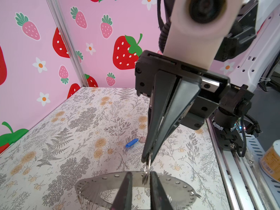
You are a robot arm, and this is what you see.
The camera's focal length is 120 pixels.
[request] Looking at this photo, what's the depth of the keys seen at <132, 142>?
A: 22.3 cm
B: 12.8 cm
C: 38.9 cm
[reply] C: 38.9 cm
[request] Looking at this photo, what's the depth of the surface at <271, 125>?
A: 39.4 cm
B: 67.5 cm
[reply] A: 39.4 cm
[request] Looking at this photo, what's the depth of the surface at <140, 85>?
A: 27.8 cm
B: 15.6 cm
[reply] B: 15.6 cm
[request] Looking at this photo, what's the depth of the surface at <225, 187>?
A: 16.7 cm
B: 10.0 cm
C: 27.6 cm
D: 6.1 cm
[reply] C: 27.6 cm
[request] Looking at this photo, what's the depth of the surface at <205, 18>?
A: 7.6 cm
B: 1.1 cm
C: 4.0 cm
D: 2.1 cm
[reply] A: 7.6 cm
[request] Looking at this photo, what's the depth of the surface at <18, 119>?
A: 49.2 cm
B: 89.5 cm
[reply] A: 49.2 cm
